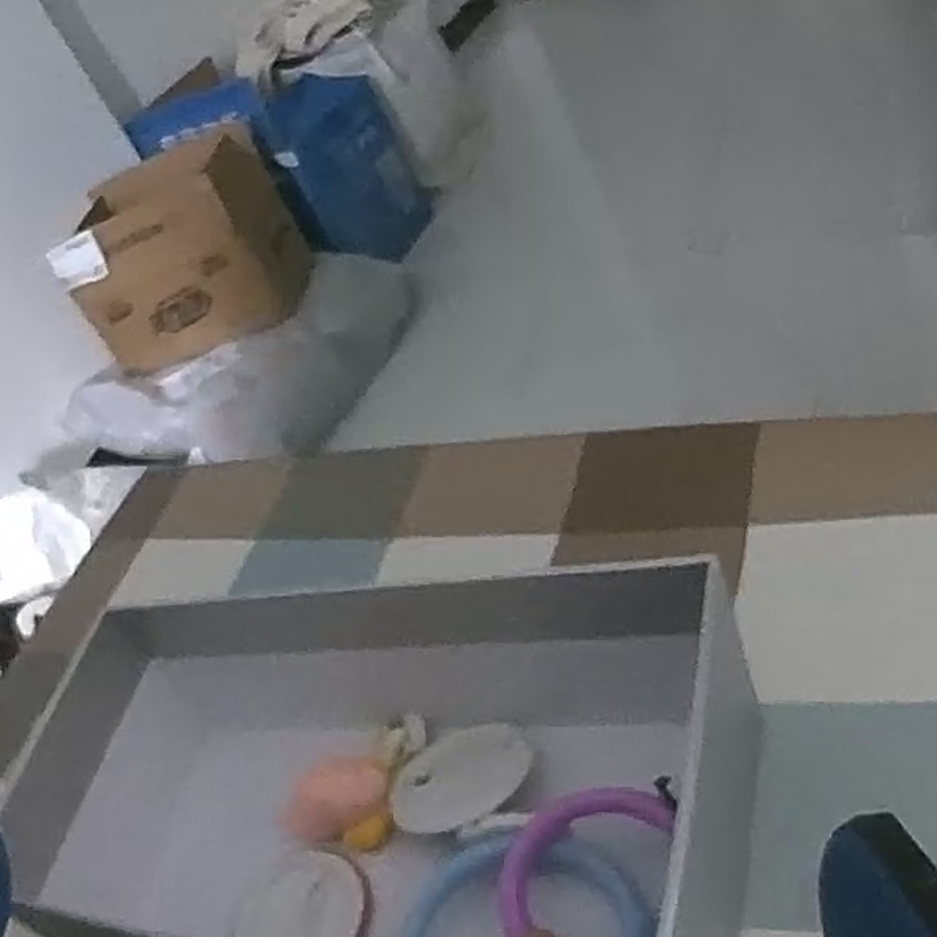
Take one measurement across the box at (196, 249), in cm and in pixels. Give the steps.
Actual span ≈ 28.8 cm
Edges: (83, 312), (281, 203)
Apparent span = sqrt((281 - 83)^2 + (312 - 203)^2) = 226 px
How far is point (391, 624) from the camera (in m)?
0.246
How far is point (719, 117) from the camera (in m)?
1.407
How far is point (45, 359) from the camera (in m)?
1.219
